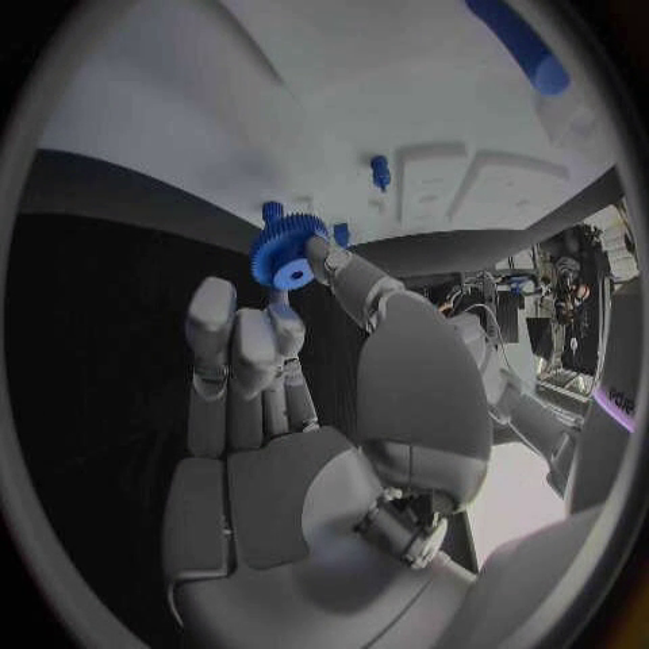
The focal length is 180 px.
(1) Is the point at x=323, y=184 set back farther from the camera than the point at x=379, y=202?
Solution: No.
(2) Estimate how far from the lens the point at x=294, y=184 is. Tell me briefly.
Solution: Depth: 5.7 in.
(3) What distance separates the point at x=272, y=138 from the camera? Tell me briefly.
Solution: About 3.7 in from the camera.
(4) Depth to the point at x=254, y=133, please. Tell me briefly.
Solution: Looks like 3.4 in.
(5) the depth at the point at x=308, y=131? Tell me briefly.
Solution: 3.6 in.
